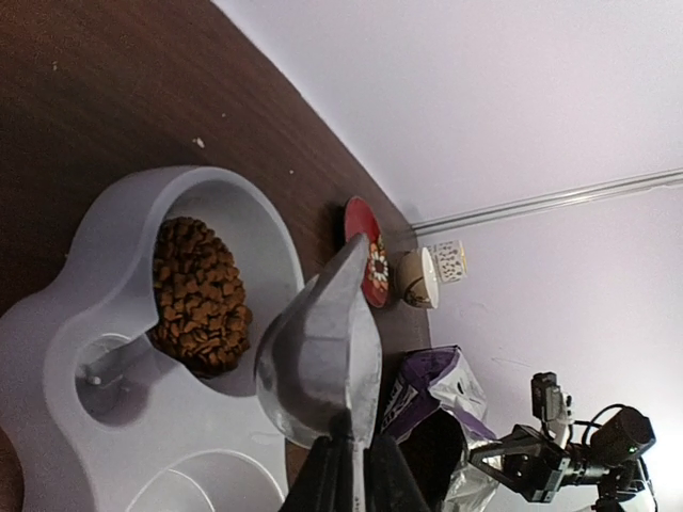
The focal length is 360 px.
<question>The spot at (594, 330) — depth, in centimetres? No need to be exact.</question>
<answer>about 76 centimetres</answer>
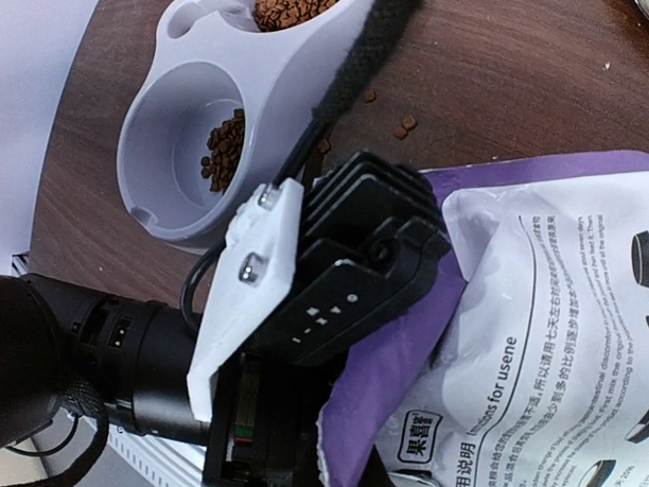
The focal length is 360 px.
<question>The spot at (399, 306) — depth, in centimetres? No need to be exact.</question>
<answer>about 7 centimetres</answer>
